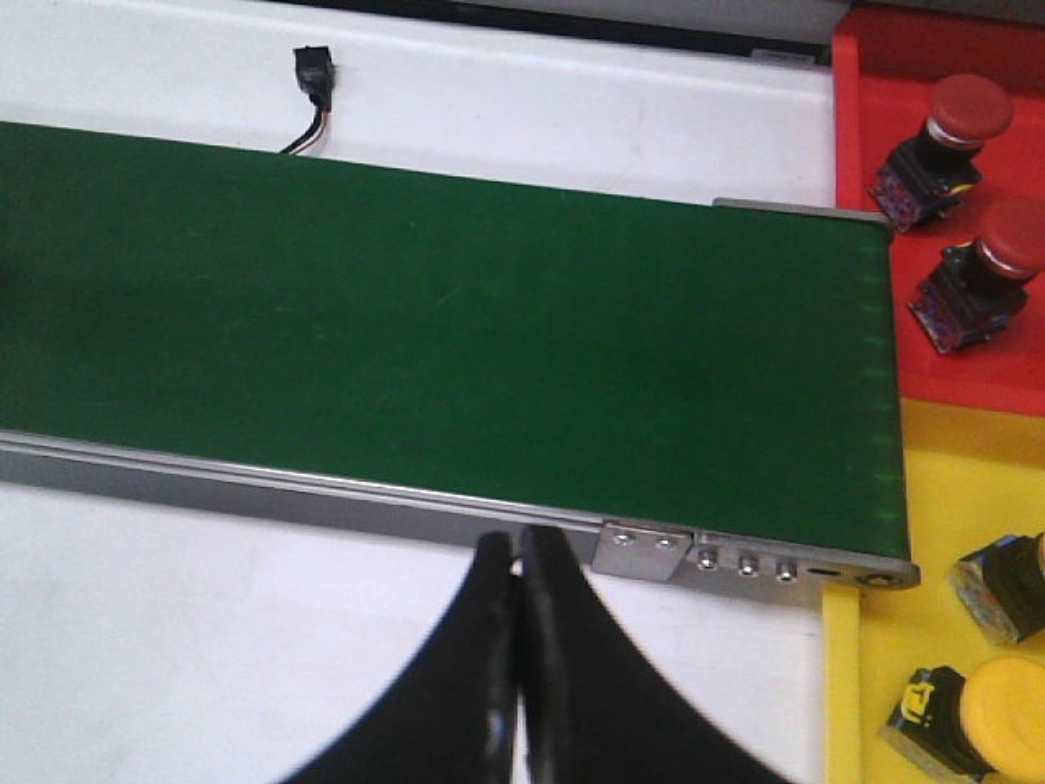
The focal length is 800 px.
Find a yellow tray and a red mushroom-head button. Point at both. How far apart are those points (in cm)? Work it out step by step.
Yellow tray: at (973, 461), depth ≈ 37.2 cm
Red mushroom-head button: at (970, 106), depth ≈ 37.0 cm
Difference in the image plane ≈ 16.2 cm
Depth difference = 37.2 - 37.0 = 0.2 cm
Distance = √(difference in the image plane² + depth difference²) = √(16.2² + 0.2²) = 16.2 cm
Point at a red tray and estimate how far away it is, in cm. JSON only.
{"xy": [890, 49], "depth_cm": 46.7}
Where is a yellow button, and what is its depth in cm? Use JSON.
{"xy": [1003, 694], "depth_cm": 25.8}
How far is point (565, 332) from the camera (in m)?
0.328
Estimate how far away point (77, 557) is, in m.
0.356
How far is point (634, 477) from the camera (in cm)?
30.0
